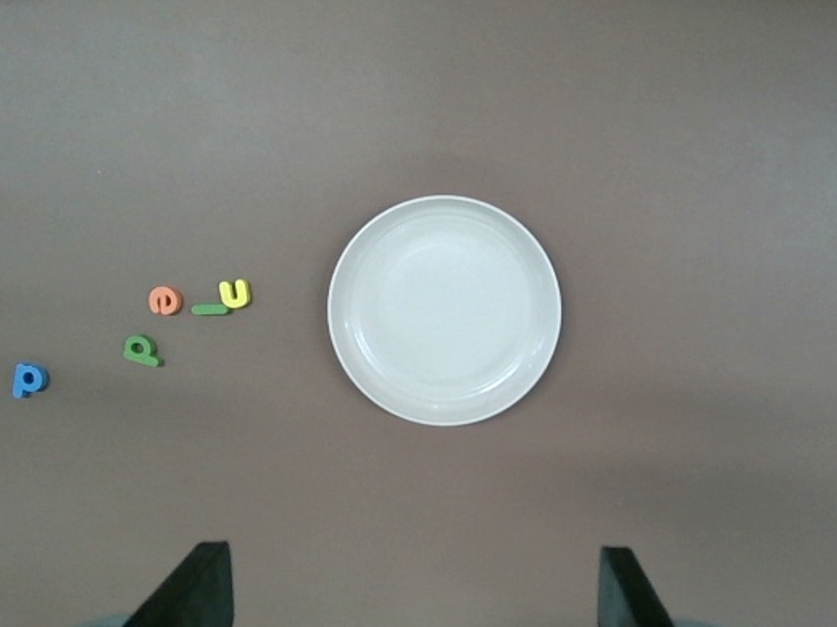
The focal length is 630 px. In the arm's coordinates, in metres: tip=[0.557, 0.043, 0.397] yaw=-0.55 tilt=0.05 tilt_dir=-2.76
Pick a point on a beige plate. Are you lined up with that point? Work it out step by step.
Beige plate: at (442, 310)
Where the gripper would land: (457, 331)
Offset right in the image ≈ -0.013 m
Offset up in the image ≈ 0.019 m
Image right, in the arm's axes = (cos(yaw), sin(yaw)) = (cos(-0.55), sin(-0.55)) = (0.853, -0.523)
Image up, in the arm's axes = (-sin(yaw), cos(yaw)) = (0.523, 0.853)
Move = offset right · image right + offset up · image up = -0.013 · (0.853, -0.523) + 0.019 · (0.523, 0.853) = (-0.001, 0.023) m
Goal = tip + move = (0.557, 0.043) + (-0.001, 0.023) = (0.556, 0.066) m
Distance to move = √((-0.001)² + 0.023²) = 0.023 m
Lined up (within 0.02 m)? 0.023 ≥ 0.02, so no
